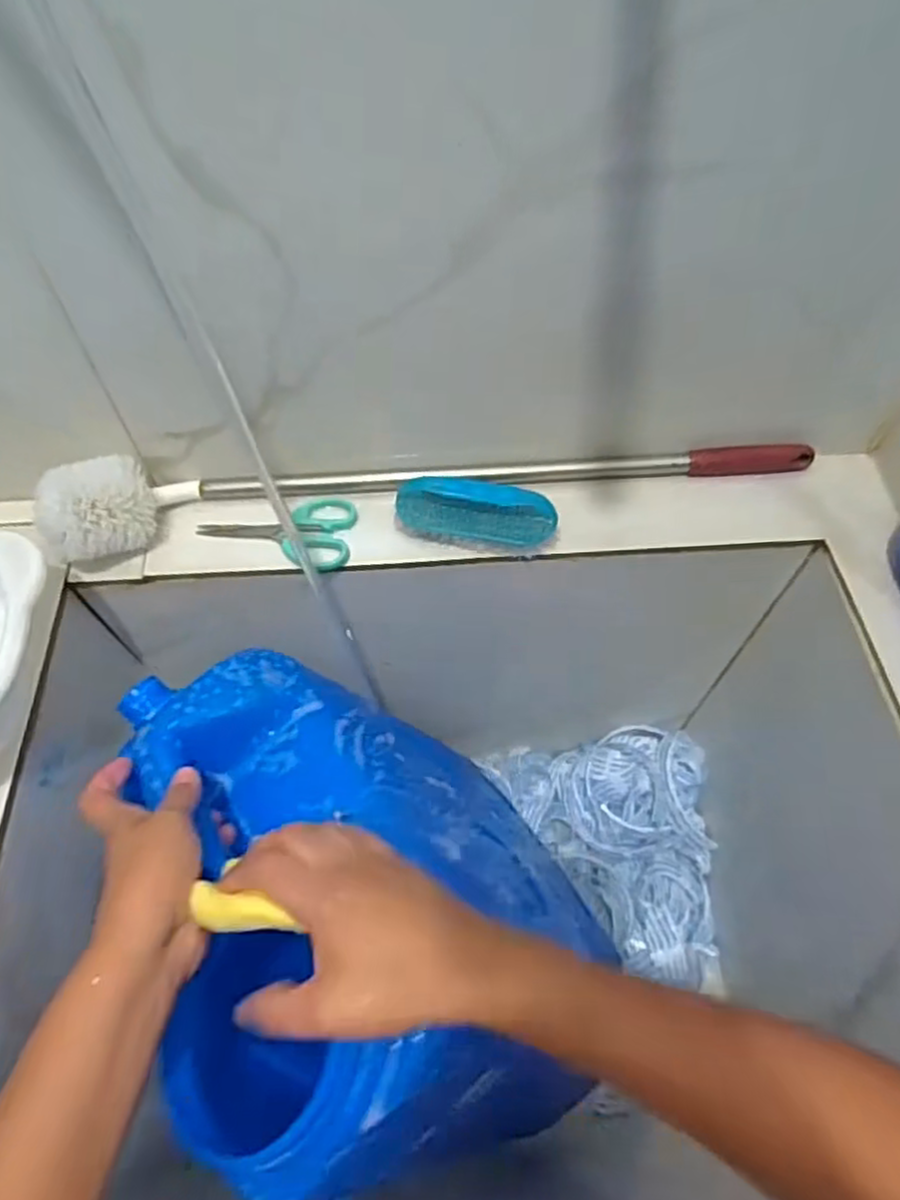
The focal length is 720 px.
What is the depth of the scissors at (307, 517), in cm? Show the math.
Edges: (196, 527), (353, 527)
Actual size across the view ≈ 12.2 cm
Apparent size = 353 − 196 = 157 px
Depth = focal length × actual size ÷ apparent size = 720 × 12.2 ÷ 157 = 55.9 cm
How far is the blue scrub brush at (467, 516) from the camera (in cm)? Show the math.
Edges: (395, 502), (558, 526)
Actual size across the view ≈ 12.6 cm
Apparent size = √((558 − 395)² + (526 − 502)²) = 165 px
Depth = focal length × actual size ÷ apparent size = 720 × 12.6 ÷ 165 = 55.0 cm
